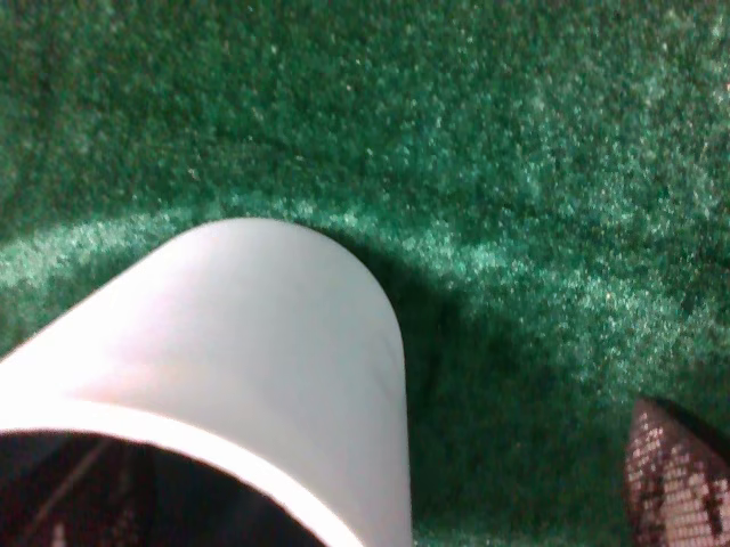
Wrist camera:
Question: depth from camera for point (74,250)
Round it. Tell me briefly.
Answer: The camera is 17 centimetres from point (74,250).

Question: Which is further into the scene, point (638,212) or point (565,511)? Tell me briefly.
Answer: Point (565,511), I'd say.

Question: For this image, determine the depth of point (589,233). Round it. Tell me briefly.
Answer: The camera is 17 centimetres from point (589,233).

